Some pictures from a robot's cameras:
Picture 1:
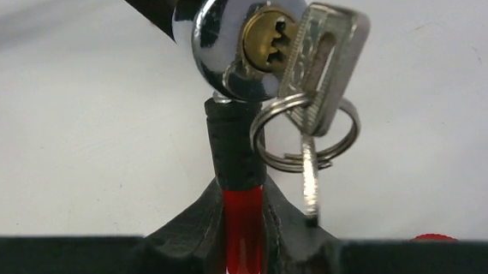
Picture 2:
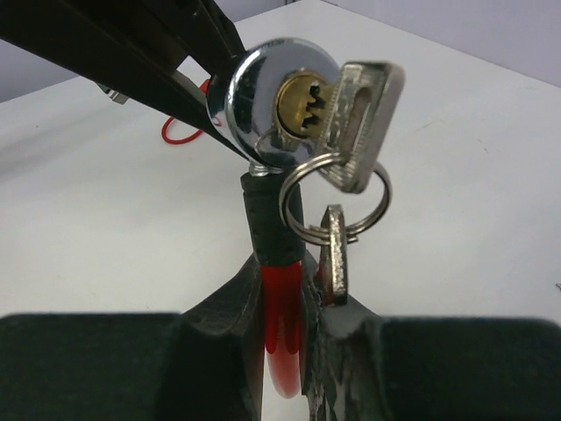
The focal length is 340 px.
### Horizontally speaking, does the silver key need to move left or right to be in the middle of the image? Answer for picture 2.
Left

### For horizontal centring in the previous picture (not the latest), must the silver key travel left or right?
Left

